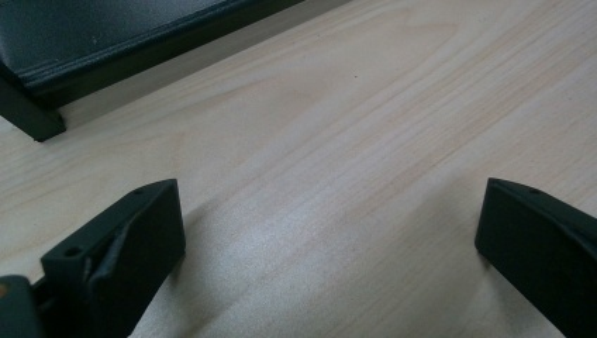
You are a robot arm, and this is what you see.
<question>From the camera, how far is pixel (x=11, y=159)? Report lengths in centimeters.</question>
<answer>I'd say 13.2 cm.</answer>
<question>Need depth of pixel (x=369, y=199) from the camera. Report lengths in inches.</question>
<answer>Somewhere near 5.0 in.</answer>
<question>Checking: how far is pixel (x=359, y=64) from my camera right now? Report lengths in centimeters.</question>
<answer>Estimated at 15.6 cm.</answer>
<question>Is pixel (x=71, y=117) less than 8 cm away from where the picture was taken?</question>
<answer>Nope.</answer>
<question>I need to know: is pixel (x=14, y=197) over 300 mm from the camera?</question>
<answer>Nope.</answer>
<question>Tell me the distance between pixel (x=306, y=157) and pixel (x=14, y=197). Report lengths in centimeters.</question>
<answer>~12.2 cm</answer>
